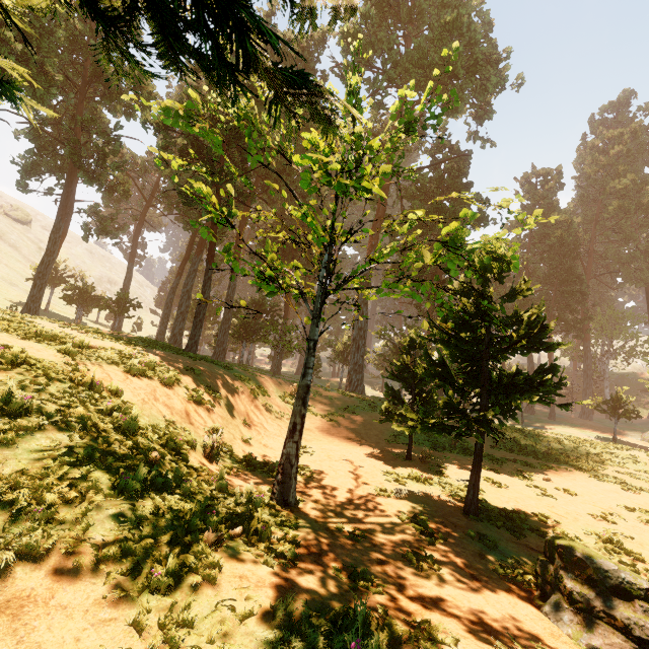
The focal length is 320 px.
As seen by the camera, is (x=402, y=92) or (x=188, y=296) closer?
(x=402, y=92)

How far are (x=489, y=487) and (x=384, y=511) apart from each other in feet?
21.0

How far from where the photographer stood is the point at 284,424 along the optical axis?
17.5 meters

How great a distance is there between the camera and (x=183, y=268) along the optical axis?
35.9 meters

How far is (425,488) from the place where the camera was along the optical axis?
38.7 ft

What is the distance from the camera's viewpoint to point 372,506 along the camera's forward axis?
952cm

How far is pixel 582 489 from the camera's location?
14836mm

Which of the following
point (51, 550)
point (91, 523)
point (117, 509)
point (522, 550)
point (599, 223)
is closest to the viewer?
point (51, 550)

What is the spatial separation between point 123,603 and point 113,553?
710 millimetres

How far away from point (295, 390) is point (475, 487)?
13.6m

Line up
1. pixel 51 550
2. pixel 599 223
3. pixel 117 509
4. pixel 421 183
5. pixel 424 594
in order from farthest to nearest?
pixel 599 223 → pixel 421 183 → pixel 424 594 → pixel 117 509 → pixel 51 550

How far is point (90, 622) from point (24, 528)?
5.34ft

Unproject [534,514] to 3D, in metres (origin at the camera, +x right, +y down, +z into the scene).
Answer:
(7.08, 6.40, 10.92)

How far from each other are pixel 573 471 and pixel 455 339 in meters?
14.1

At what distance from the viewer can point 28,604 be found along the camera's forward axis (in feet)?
12.1

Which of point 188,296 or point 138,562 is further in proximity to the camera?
point 188,296

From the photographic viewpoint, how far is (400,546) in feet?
24.6

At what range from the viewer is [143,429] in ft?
27.3

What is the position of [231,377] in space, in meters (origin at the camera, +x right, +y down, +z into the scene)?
(-4.91, 2.82, 17.17)

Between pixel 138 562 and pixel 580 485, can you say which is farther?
pixel 580 485

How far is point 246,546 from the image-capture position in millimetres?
5867

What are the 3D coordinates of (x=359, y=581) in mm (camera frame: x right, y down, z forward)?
(611, 4487, 5664)

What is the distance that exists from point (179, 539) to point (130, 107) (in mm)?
30940
